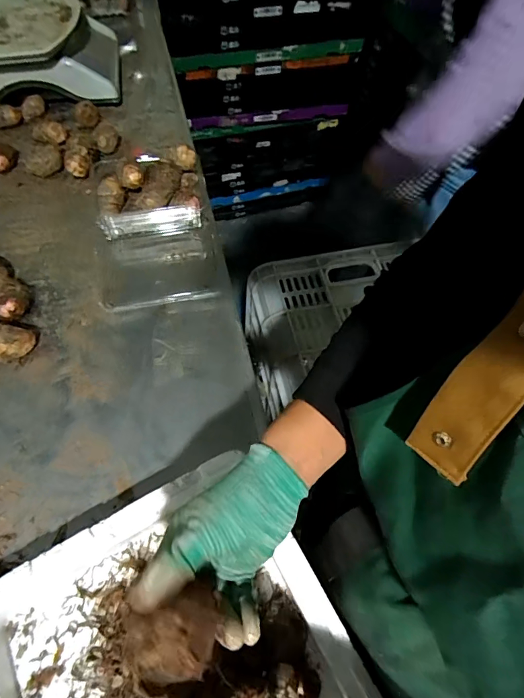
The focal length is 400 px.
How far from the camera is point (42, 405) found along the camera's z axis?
1.593 ft

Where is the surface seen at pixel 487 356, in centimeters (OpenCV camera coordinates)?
(10.1, 0.3, 18.8)

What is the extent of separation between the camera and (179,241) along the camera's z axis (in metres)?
0.594

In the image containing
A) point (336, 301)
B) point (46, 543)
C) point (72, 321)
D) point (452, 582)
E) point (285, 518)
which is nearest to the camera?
point (452, 582)

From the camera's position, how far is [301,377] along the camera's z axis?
75.4cm

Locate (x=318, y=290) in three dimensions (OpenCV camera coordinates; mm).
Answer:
(114, -122, 824)

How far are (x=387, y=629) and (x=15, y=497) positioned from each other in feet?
1.271

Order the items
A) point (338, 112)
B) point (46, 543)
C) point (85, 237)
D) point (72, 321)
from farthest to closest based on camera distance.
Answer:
point (338, 112)
point (85, 237)
point (72, 321)
point (46, 543)

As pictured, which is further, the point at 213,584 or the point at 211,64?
the point at 211,64

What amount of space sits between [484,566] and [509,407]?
3.11 inches

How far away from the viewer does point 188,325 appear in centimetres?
54.4

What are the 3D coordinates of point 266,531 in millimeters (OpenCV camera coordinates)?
(2, 126, 286)

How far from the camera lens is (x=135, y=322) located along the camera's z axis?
1.773ft

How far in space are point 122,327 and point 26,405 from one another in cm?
15.0

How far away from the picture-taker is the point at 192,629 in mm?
246

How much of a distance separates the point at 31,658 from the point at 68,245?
0.500 m

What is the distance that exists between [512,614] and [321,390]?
0.173 metres

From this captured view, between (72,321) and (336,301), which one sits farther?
(336,301)

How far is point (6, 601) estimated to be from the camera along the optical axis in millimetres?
366

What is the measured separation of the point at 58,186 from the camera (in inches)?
25.68

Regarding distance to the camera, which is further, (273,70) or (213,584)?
(273,70)

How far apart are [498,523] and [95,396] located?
0.434 meters

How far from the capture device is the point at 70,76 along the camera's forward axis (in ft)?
2.276
